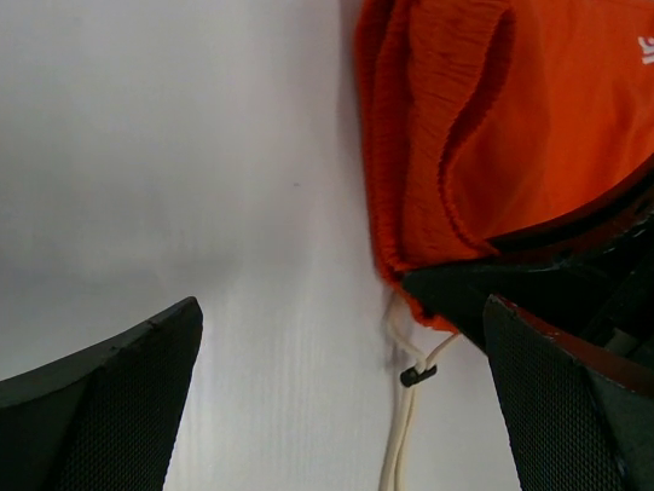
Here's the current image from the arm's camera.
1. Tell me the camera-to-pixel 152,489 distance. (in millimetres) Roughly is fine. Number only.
115
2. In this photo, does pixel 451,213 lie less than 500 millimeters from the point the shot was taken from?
Yes.
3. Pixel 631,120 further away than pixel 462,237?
Yes.
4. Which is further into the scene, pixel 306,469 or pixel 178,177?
pixel 306,469
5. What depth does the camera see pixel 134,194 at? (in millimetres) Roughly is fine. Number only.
166
